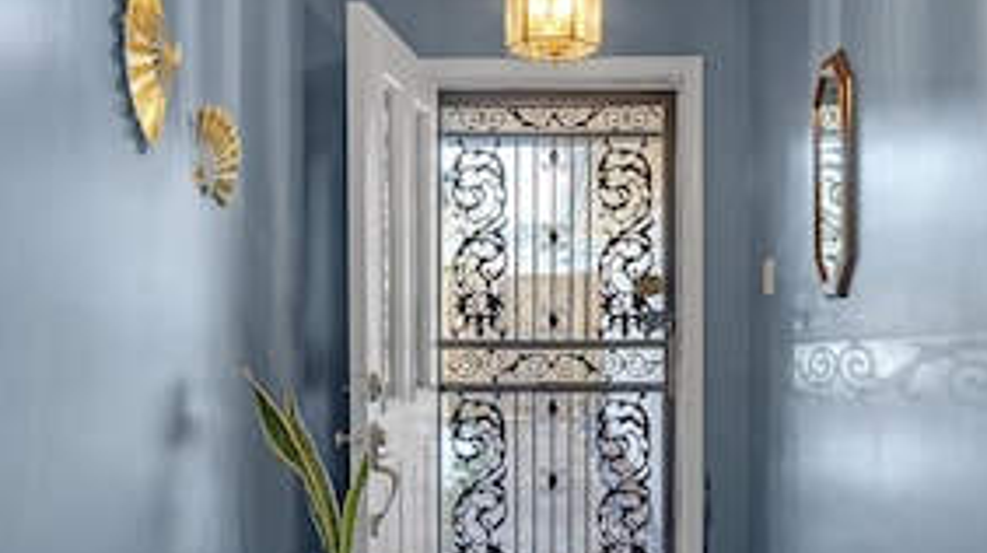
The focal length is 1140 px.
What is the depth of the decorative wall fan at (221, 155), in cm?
233.8
